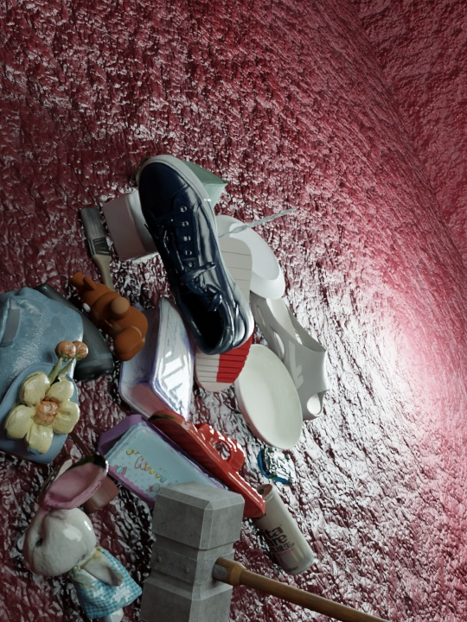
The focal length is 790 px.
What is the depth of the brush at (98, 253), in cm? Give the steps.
Edges: (87, 207), (111, 290)
Physical size parallel to the image plane ~ 12.1 cm
Apparent size = sqrt((111 - 87)**2 + (290 - 207)**2) = 86 px
Depth = focal length * physical size / apparent size = 790 * 12.1 / 86 = 111.2 cm
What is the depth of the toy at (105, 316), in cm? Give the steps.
Edges: (76, 272), (133, 357)
Physical size parallel to the image plane ~ 13.2 cm
Apparent size = sqrt((133 - 76)**2 + (357 - 272)**2) = 102 px
Depth = focal length * physical size / apparent size = 790 * 13.2 / 102 = 102.2 cm
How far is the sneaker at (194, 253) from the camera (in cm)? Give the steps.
Edges: (157, 155), (229, 350)
Physical size parallel to the image plane ~ 28.6 cm
Apparent size = sqrt((229 - 157)**2 + (350 - 155)**2) = 208 px
Depth = focal length * physical size / apparent size = 790 * 28.6 / 208 = 108.6 cm
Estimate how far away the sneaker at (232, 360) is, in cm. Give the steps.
Edges: (244, 242), (213, 392)
Physical size parallel to the image plane ~ 23.9 cm
Apparent size = sqrt((244 - 213)**2 + (392 - 242)**2) = 153 px
Depth = focal length * physical size / apparent size = 790 * 23.9 / 153 = 123.4 cm
